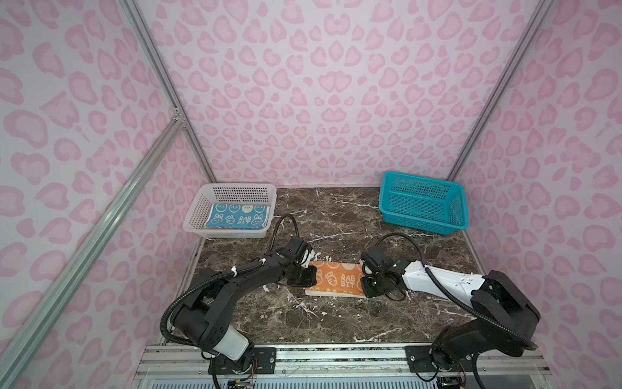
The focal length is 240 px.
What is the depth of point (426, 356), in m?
0.752
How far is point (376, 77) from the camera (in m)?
0.881
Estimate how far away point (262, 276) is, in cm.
57.8
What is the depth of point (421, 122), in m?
1.009
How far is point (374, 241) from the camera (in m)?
1.026
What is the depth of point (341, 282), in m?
0.895
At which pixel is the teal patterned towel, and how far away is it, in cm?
(220, 215), 107.1 cm
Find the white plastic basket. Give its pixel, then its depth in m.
(239, 209), 1.087 m
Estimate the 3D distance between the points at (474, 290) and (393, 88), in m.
0.746
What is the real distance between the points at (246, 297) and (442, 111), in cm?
104.2
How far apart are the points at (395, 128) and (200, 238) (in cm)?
98.1
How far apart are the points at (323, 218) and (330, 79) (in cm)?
56.2
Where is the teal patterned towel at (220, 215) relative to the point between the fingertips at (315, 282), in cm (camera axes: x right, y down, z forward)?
-42.2, -23.9, 18.5
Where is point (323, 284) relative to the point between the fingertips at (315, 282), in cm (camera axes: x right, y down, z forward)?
3.2, 0.6, 0.2
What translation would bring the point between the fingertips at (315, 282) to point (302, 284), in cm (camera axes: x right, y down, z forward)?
-4.0, -2.4, -9.5
